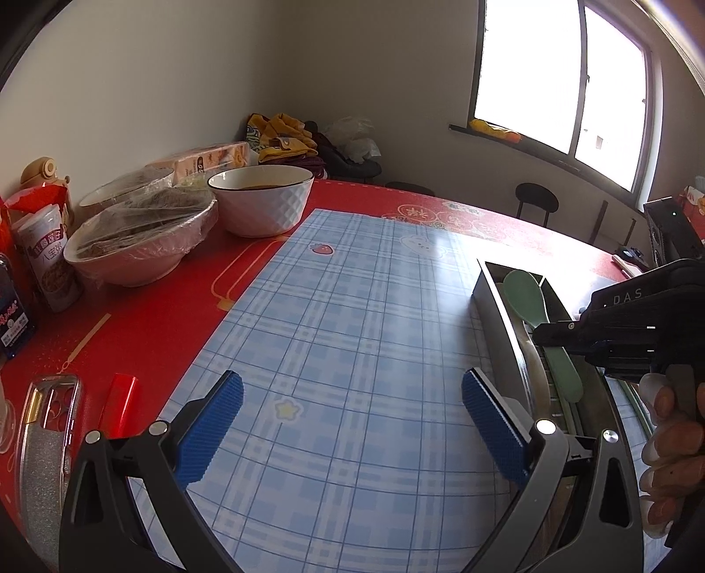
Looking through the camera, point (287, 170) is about 38.1 cm away.
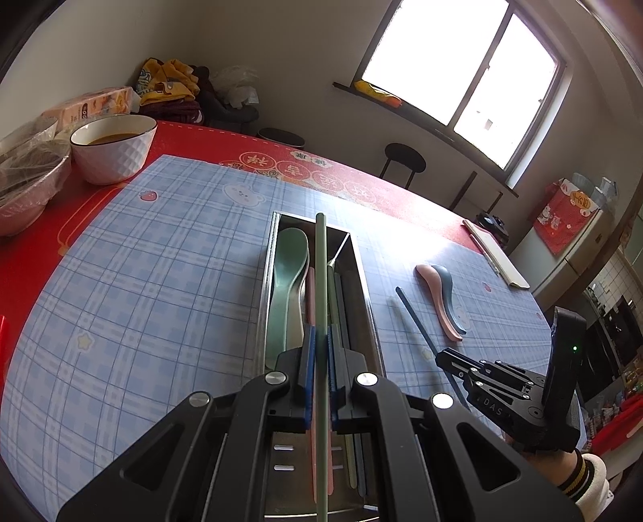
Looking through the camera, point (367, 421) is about 6.3 cm away.
